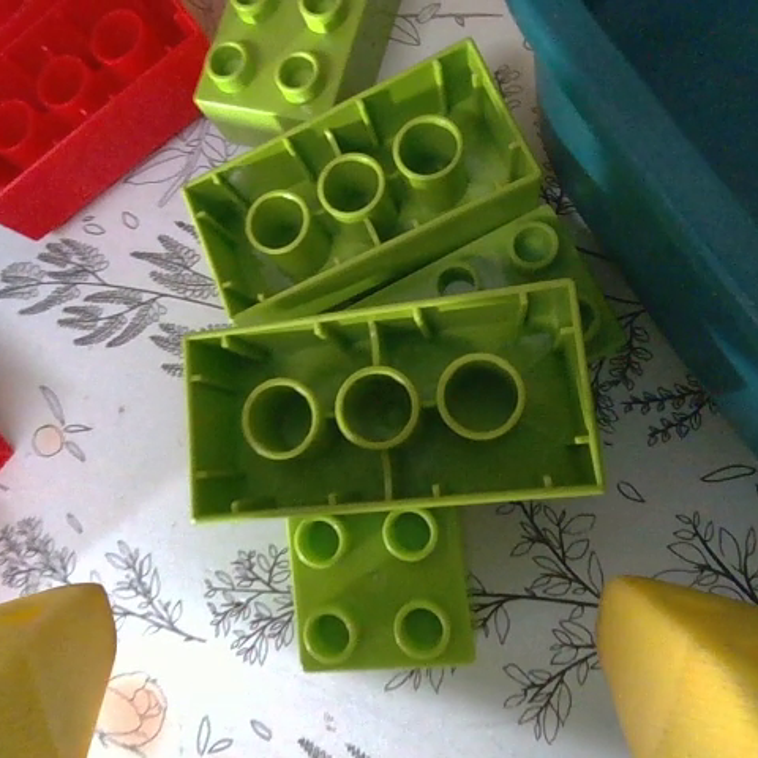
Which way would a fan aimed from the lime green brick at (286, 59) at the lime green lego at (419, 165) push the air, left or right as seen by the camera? right
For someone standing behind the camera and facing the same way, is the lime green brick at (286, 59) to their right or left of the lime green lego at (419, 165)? left
